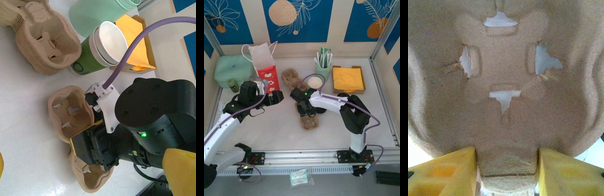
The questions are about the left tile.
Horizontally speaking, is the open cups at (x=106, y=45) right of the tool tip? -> yes
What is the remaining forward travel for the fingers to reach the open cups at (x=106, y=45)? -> Roughly 0.258 m.
